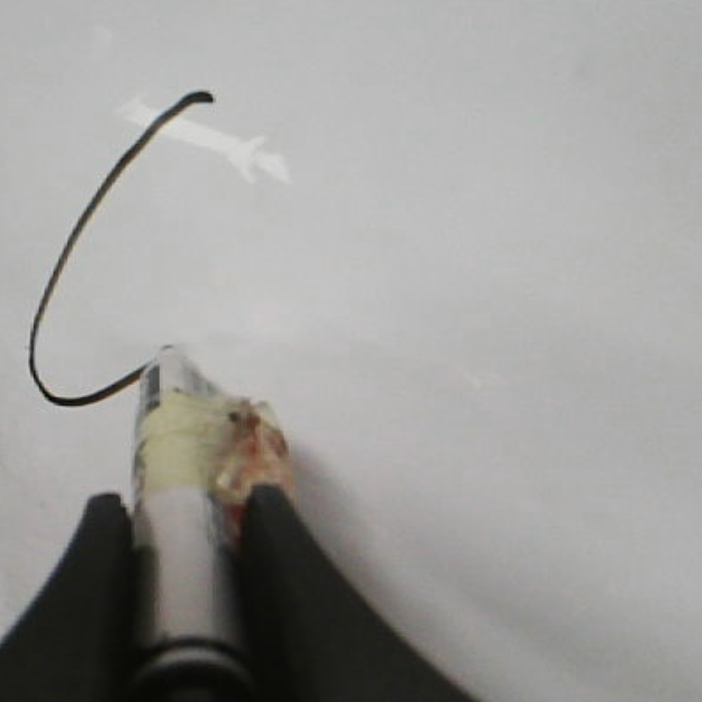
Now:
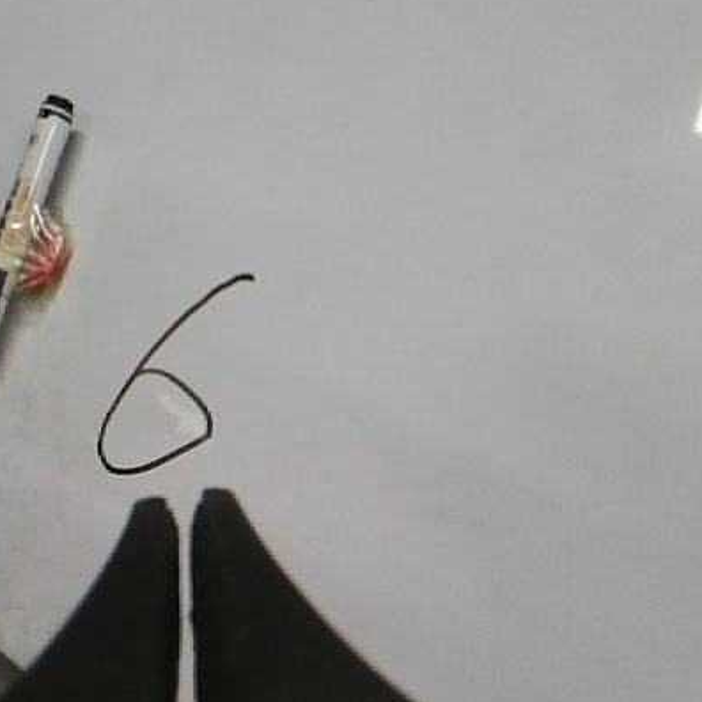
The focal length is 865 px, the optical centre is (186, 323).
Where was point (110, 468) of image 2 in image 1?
[49, 397]
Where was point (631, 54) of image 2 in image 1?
out of view
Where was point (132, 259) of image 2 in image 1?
[35, 78]
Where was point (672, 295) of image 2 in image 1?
out of view
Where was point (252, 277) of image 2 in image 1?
[209, 96]
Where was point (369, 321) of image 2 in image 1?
[404, 166]
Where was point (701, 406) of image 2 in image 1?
out of view
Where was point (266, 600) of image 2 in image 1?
on the gripper
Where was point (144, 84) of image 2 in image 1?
out of view
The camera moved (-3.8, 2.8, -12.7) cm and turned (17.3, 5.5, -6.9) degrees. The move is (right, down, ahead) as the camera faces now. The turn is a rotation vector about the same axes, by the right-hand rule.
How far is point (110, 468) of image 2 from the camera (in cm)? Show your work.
Match in image 1: (49, 397)
Lens distortion: small
With the camera's turn undone = (49, 397) rotated by (-17.3, -5.5, 6.9) degrees = (-77, 655)
Disparity in x = -77 - 110 = -187 px
Pixels from centre = -77 - 186 = -263 px
Depth = (focal length * move right - pixels from centre * move ahead) / disparity = (865 * (-3.8) - (-263) * (-12.7)) / (-187) = (-3287 - 3340.1) / (-187) = -6627.1 / (-187) = 35.4 cm
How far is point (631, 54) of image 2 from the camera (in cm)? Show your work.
Match in image 1: out of view, so can't triangulate
Estimated depth ≈ 28.2 cm
